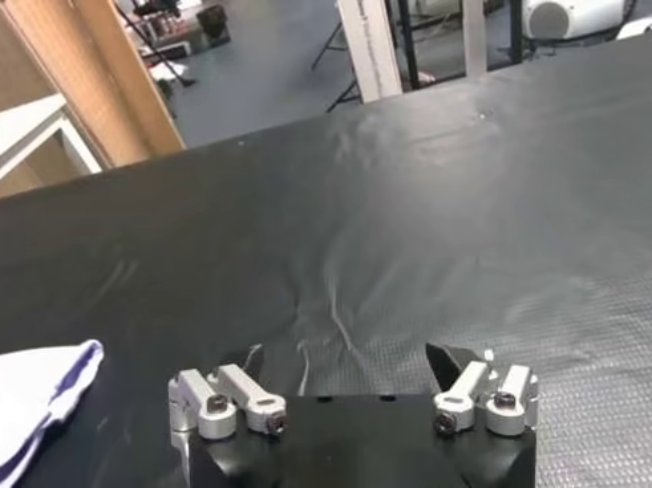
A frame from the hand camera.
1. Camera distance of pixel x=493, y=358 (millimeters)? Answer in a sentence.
The depth at pixel x=493, y=358 is 241 millimeters.
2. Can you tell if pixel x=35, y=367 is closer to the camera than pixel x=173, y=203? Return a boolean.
True
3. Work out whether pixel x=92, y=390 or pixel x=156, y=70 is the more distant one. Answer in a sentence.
Looking at pixel x=92, y=390 and pixel x=156, y=70, the one further back is pixel x=156, y=70.
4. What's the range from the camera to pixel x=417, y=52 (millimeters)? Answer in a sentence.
Looking through the camera, pixel x=417, y=52 is about 2922 millimeters away.
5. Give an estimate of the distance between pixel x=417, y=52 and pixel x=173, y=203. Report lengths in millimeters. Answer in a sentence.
Taking depth into account, pixel x=417, y=52 and pixel x=173, y=203 are 2837 millimeters apart.
